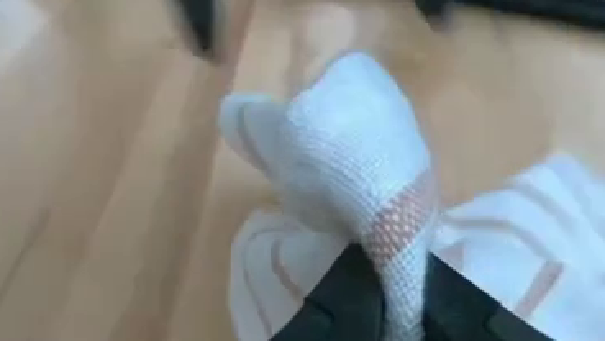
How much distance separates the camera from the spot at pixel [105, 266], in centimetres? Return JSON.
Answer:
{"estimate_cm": 24.6}
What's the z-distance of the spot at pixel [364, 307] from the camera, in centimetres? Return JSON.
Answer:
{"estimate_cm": 7.2}
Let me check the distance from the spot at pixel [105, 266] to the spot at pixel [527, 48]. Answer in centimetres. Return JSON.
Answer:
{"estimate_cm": 41.8}
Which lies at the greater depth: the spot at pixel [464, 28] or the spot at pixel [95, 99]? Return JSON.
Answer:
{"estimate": "spot at pixel [464, 28]"}
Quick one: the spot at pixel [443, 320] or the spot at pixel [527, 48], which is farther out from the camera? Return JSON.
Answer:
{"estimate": "spot at pixel [527, 48]"}
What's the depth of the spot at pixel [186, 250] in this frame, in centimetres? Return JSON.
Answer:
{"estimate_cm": 26.0}
